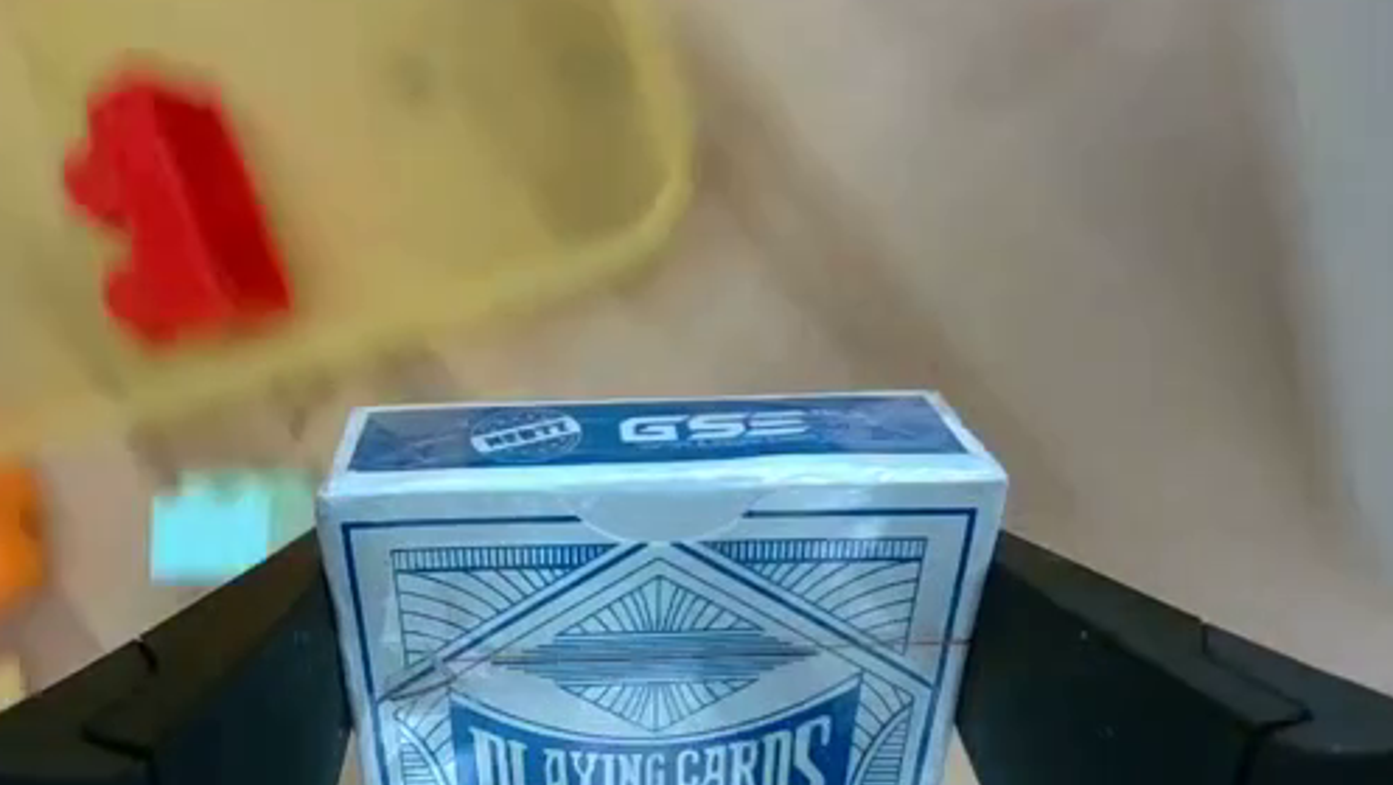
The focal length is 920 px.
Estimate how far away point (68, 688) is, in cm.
6.7
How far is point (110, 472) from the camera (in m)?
0.267
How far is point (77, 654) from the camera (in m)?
0.268
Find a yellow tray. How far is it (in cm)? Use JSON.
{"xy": [427, 49], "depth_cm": 24.8}
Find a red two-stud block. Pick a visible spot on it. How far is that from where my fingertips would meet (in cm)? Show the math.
Where the fingertips would meet: pixel (665, 573), depth ≈ 10.9 cm
Red two-stud block: pixel (161, 183), depth ≈ 23.1 cm
Ahead = object depth - fingertip depth = 23.1 - 10.9 = 12.2 cm
Right of the fingertips ≈ -11.6 cm
Down from the fingertips ≈ -7.8 cm
Straight-line distance = sqrt(ahead^2 + right^2 + down^2) = sqrt(12.2^2 + (-11.6)^2 + (-7.8)^2) = 18.6 cm
